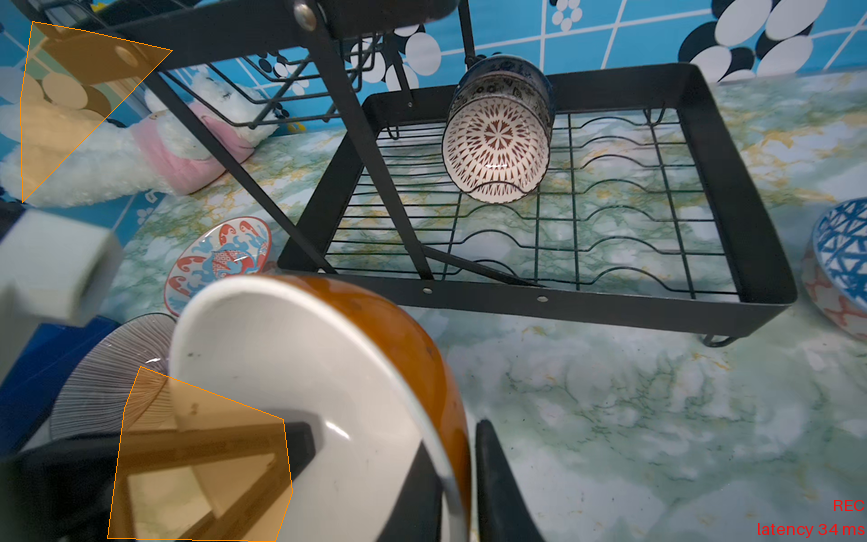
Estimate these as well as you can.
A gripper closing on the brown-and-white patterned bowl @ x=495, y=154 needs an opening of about 11.1 centimetres.
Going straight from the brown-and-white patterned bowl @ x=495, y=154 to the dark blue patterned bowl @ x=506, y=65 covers 8.3 centimetres.
